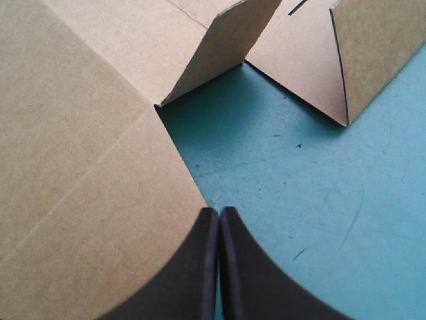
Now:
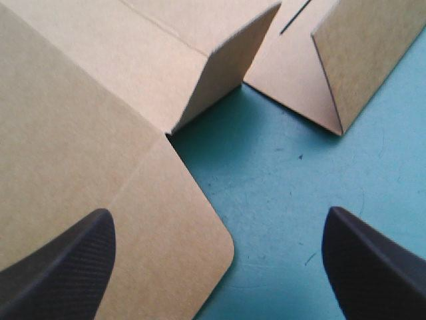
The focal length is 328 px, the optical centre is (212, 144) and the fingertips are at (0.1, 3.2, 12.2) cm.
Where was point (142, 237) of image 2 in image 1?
[116, 214]
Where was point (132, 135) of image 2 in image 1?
[116, 103]
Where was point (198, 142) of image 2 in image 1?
[190, 119]
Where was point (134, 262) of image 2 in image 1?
[105, 241]
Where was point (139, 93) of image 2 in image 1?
[129, 59]
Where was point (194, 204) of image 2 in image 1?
[178, 184]
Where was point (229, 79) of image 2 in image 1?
[230, 54]
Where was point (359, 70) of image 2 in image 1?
[374, 58]
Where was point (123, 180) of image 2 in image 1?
[101, 151]
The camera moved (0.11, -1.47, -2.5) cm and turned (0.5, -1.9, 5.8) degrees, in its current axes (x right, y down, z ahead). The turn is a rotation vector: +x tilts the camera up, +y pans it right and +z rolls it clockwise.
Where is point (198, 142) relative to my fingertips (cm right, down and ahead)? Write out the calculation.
Same point in image 1: (190, 119)
Lens distortion: small
Without the rotation = (190, 119) rotated by (-0.5, 1.9, -5.8) degrees = (199, 124)
Shift in y = 124 - 142 = -18 px
Pixels from centre = 124 - 144 = -20 px
Depth = (focal length * move down - pixels from centre * move ahead) / shift = (328 * (-1.47) - (-20) * (-2.5)) / (-18) = (-482.16 - 50) / (-18) = -532.16 / (-18) = 29.6 cm
Right of the camera = (x - centre x) * depth / focal length = (198 - 212) * 29.6 / 328 = -1.3 cm
Down from the camera = (y - centre y) * depth / focal length = (142 - 144) * 29.6 / 328 = -0.2 cm
Offset = (right, down, depth) - fingertips = (-1.3, -0.2, 29.6) - (0.1, 3.2, 12.2) = (-1.4, -3.4, 17.4) cm
If I closed now, would that point be between the fingertips? no
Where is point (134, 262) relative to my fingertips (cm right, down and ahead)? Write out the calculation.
Same point in image 1: (105, 241)
Lens distortion: small
Without the rotation = (105, 241) rotated by (-0.5, 1.9, -5.8) degrees = (127, 253)
Shift in y = 253 - 262 = -9 px, too small to triangulate
Depth by eye ~ 24.6 cm
Right of the camera = (x - centre x) * depth / focal length = (134 - 212) * 24.6 / 328 = -5.9 cm
Down from the camera = (y - centre y) * depth / focal length = (262 - 144) * 24.6 / 328 = 8.9 cm
Offset = (right, down, depth) - fingertips = (-5.9, 8.9, 24.6) - (0.1, 3.2, 12.2) = (-6.0, 5.7, 12.4) cm
If I closed now, would that point be between the fingertips? no
